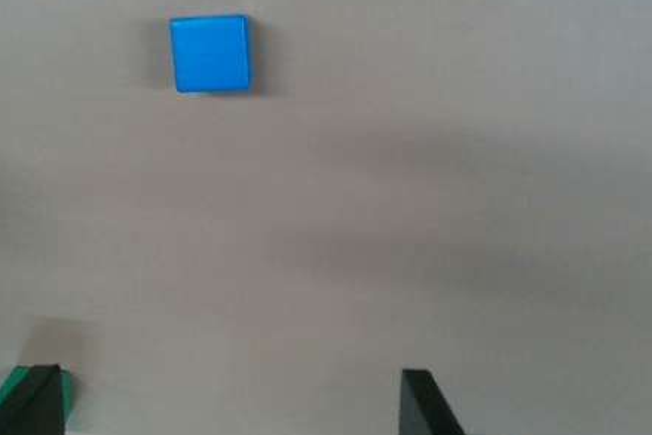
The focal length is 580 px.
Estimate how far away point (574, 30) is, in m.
0.427
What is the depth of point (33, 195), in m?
0.466
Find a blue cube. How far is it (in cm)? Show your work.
Location: (211, 54)
Edge pixels: (172, 57), (251, 52)
Apparent span = √((251 - 172)² + (57 - 52)²) = 79 px
Real span ≈ 5.2 cm
Depth = focal length × real span / apparent span = 580 × 5.2 / 79 = 38.2 cm
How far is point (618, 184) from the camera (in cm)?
46.3
